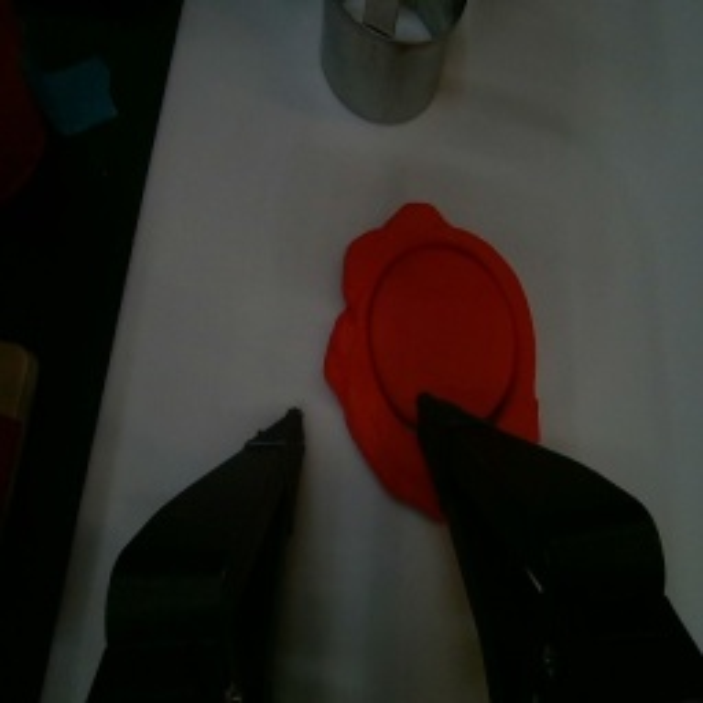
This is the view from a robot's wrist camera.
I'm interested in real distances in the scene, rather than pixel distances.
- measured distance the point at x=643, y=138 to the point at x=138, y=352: 229 mm
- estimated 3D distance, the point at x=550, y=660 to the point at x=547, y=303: 122 mm
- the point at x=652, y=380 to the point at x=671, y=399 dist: 9 mm
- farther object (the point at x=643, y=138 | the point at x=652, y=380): The point at x=643, y=138
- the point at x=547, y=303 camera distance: 173 mm
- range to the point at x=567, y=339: 171 mm
